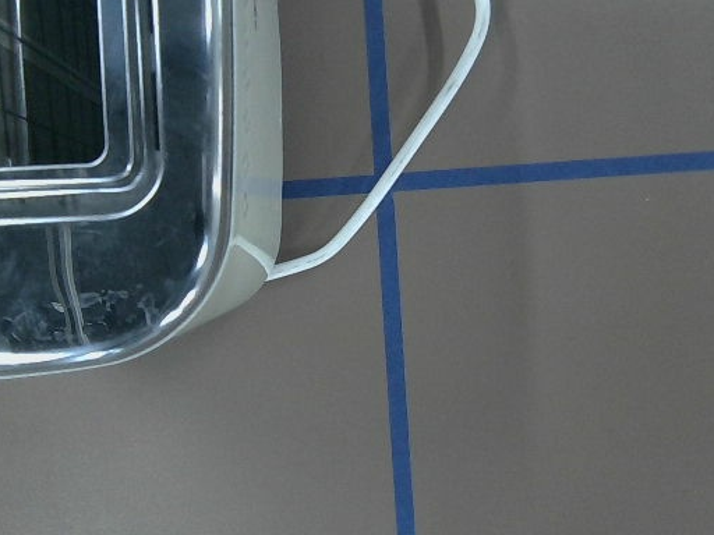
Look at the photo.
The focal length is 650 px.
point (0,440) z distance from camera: 0.348 meters
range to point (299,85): 0.348 meters
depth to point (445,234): 0.352 meters
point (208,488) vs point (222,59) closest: point (222,59)
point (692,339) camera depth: 0.356 meters
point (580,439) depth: 0.356 meters
